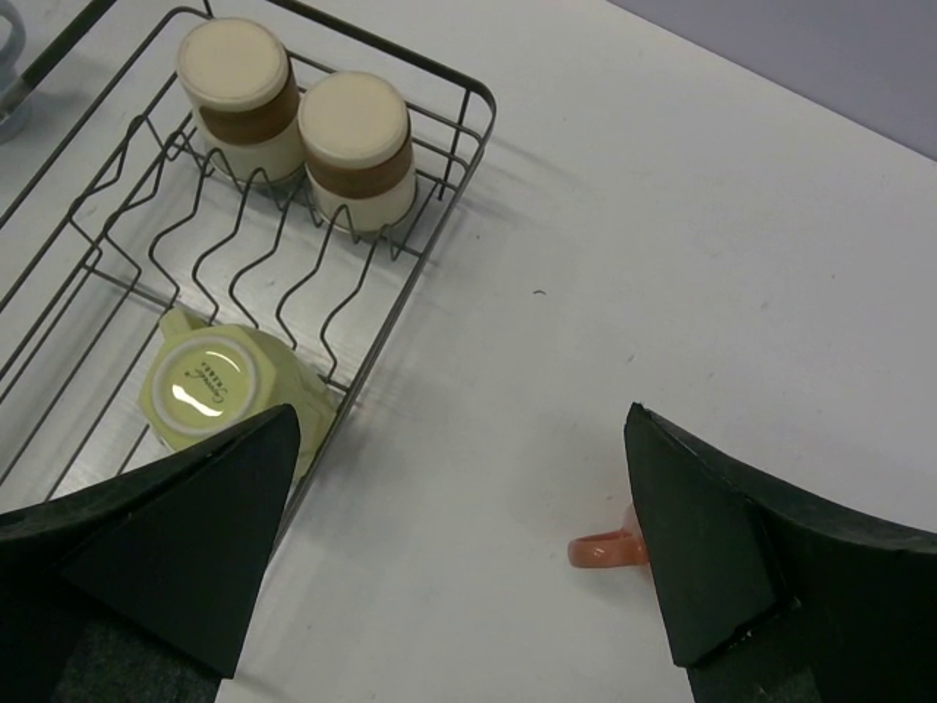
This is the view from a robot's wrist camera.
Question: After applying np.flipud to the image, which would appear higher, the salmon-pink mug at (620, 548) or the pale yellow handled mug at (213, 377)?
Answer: The salmon-pink mug

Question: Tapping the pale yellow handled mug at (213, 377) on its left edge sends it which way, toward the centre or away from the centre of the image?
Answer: Toward the centre

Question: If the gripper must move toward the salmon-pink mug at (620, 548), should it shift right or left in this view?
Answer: Right

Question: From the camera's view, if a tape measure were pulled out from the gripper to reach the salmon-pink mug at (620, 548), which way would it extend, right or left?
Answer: Right

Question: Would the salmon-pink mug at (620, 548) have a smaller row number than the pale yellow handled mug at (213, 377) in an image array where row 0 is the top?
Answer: No

